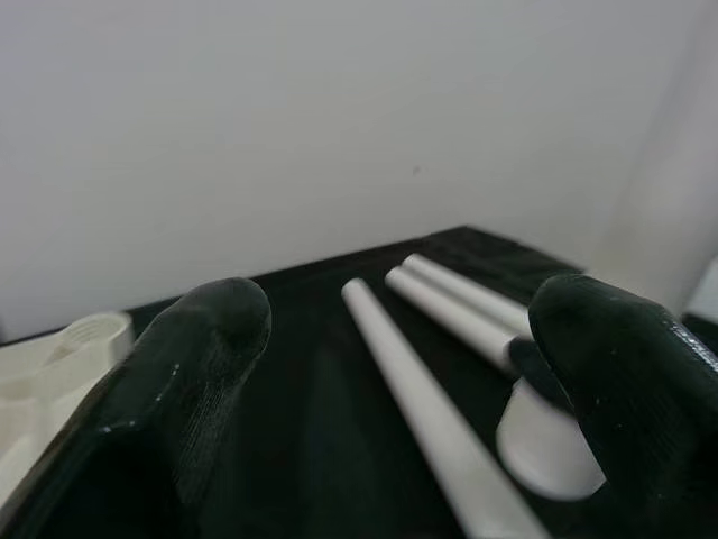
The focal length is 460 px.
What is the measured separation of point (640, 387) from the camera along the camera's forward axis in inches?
2.65

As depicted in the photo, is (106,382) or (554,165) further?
(554,165)

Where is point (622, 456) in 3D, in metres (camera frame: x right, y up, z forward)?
(0.040, -0.029, 0.071)

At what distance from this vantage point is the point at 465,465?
300 millimetres

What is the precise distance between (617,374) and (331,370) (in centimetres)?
40.1

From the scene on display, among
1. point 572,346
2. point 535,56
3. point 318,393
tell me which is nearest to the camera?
point 572,346

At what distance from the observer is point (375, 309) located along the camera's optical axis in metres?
0.518

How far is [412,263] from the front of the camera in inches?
25.73

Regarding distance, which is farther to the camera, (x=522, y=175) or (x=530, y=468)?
(x=522, y=175)

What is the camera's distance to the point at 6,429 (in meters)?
0.364

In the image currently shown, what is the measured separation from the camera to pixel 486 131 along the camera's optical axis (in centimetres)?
78.8

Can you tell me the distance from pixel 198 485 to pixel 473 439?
289 millimetres

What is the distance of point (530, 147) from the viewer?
2.782 ft

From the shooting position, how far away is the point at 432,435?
0.329 m

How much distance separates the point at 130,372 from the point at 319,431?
33.7 centimetres

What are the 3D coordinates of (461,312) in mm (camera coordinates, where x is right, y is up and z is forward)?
(103, -48, 494)

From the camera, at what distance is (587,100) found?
0.862 m

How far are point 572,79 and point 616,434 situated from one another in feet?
2.965

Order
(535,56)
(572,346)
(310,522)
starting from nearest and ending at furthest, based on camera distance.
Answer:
(572,346) < (310,522) < (535,56)

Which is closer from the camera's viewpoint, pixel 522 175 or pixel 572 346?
pixel 572 346

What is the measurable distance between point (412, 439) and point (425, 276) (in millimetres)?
273

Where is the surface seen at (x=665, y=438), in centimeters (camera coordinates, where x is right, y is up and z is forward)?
(4.1, -2.4, 6.3)

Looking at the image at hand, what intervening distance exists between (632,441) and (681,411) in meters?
0.011
